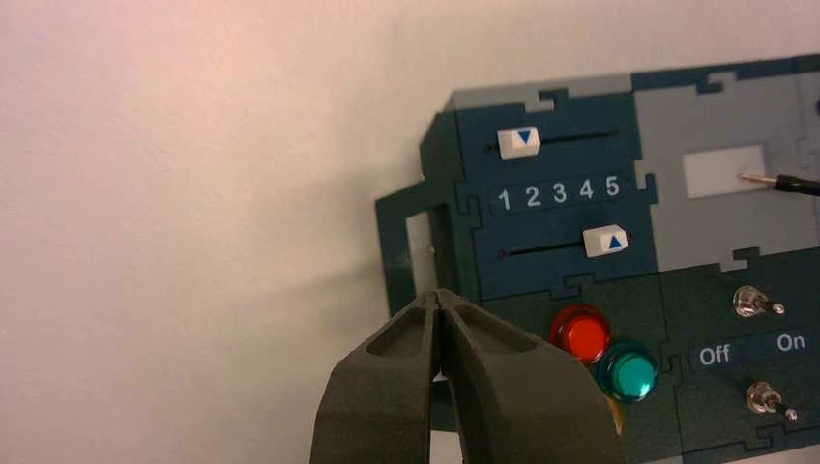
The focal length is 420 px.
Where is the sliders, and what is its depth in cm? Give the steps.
Location: (605, 242)
Endpoints: (584, 245), (626, 236)
Apparent size = sqrt((626 - 584)^2 + (245 - 236)^2) = 43 px
True size: about 2.0 cm
Depth = focal length * true size / apparent size = 420 * 2.0 / 43 = 19.5 cm
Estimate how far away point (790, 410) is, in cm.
22.8
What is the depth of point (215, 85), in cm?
28.6
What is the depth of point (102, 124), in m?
0.279
